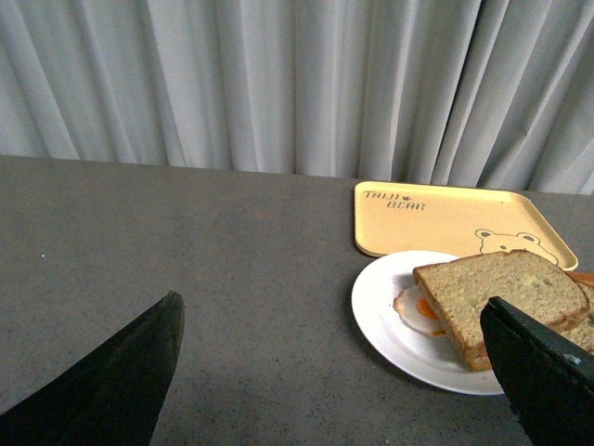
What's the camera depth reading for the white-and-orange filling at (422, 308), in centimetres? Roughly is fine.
The white-and-orange filling at (422, 308) sits about 41 centimetres away.
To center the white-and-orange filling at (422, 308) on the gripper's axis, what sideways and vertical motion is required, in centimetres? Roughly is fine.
Aligning the claw with the white-and-orange filling at (422, 308) in the tool frame takes 13 centimetres right and 21 centimetres down.
